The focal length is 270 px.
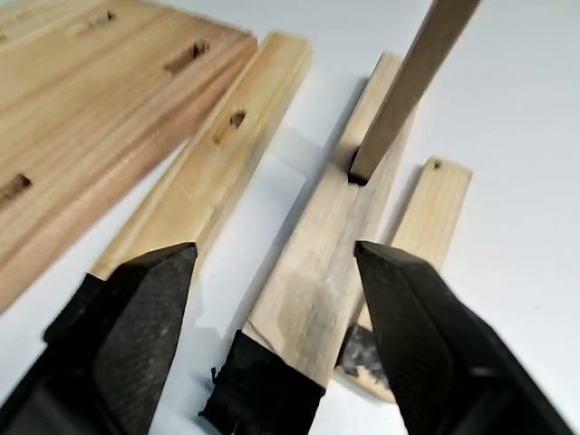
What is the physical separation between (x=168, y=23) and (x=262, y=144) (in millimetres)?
136

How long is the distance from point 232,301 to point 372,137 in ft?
0.320

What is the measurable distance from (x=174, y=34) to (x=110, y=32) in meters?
0.049

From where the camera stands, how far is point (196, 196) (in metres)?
0.133

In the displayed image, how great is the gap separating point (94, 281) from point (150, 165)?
75 mm

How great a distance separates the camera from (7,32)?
20.1 centimetres

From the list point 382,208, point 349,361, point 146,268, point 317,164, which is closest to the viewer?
point 146,268

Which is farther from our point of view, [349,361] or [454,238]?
[454,238]

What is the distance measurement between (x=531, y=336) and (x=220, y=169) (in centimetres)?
16.5

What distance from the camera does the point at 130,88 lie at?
16.9 cm

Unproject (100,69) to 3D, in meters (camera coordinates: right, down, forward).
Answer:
(-0.118, -0.106, 0.177)

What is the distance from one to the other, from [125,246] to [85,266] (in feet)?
0.108

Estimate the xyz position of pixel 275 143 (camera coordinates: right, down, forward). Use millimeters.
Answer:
(-5, -58, 179)

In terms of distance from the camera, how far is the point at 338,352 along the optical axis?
10.4 centimetres

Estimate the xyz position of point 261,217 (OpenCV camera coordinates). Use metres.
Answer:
(-0.012, -0.008, 0.151)

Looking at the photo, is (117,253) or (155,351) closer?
(155,351)

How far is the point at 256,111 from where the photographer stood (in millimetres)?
162

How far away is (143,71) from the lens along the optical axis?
17.7 centimetres

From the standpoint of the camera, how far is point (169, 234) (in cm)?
12.3

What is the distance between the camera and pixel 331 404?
107 mm

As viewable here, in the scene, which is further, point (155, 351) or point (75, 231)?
point (75, 231)

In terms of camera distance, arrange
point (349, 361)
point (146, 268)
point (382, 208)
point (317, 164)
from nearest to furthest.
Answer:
point (146, 268)
point (349, 361)
point (382, 208)
point (317, 164)

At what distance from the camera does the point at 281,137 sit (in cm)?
18.2
